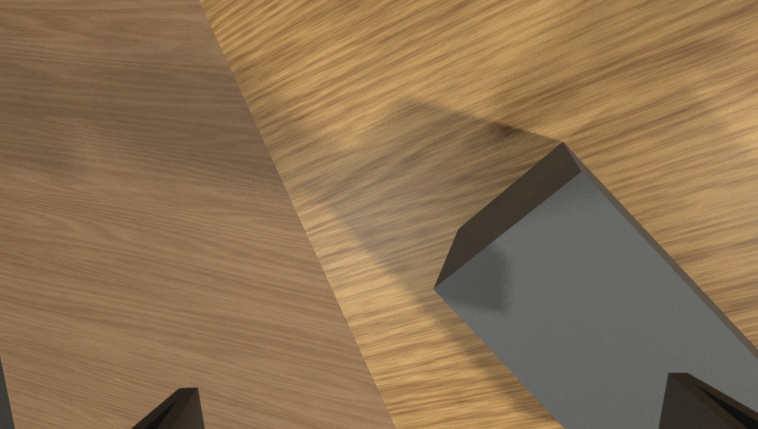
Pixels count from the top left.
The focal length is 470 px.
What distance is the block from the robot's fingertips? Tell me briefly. The straight-line distance between the gripper tips and the block is 6 cm.
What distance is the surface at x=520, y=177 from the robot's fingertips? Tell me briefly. The straight-line distance between the gripper tips and the surface at x=520, y=177 is 12 cm.
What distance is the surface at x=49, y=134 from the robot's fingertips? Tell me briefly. The straight-line distance between the gripper tips and the surface at x=49, y=134 is 26 cm.
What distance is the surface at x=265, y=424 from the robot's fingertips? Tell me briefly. The straight-line distance between the gripper tips and the surface at x=265, y=424 is 20 cm.
